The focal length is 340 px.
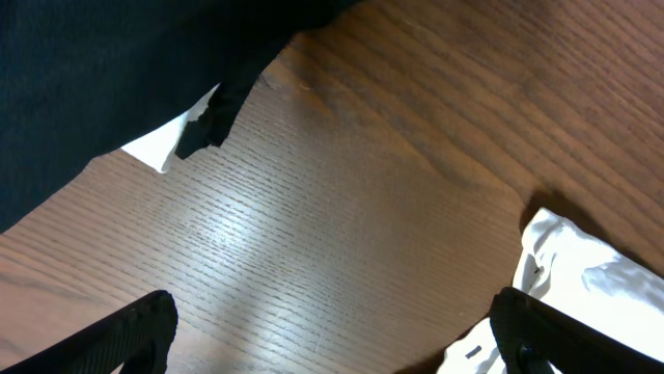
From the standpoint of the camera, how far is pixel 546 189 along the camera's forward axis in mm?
224

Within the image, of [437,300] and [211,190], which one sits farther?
[437,300]

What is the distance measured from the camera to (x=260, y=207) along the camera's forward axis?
0.219 metres

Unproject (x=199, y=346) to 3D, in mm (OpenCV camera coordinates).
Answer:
(-99, 116, 246)

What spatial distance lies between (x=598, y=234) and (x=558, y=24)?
0.476 feet

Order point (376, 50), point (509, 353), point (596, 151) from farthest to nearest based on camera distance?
point (596, 151), point (376, 50), point (509, 353)

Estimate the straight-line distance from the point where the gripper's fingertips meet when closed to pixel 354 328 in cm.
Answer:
16.8

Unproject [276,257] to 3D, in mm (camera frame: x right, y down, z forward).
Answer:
(-39, 47, 229)

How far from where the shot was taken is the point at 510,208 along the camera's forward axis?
8.93 inches

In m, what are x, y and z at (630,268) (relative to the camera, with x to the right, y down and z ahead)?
(0.203, 0.055, 0.229)

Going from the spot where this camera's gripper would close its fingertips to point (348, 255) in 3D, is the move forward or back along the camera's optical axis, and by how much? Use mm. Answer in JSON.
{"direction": "forward", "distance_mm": 136}

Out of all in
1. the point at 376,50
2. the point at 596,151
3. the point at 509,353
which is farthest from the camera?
the point at 596,151

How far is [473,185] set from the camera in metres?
0.221

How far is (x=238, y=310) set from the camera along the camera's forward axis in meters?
0.239

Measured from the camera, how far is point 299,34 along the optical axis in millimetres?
192

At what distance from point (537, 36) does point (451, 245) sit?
0.140 metres

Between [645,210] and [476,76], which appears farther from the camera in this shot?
[645,210]

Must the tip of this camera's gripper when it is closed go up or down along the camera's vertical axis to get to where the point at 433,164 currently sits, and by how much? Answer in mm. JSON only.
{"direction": "up", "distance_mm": 49}

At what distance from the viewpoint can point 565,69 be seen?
0.668 feet

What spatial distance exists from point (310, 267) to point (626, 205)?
222 millimetres

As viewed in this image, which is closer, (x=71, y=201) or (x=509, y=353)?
(x=509, y=353)

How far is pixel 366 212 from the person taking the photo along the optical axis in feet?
0.732

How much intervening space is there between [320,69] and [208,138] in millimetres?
76

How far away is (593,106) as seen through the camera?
21.1 cm

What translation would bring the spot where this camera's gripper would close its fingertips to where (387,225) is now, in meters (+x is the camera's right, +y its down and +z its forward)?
(0.036, -0.008, 0.131)

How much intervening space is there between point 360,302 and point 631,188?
20.1 cm

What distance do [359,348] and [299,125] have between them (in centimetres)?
17.0
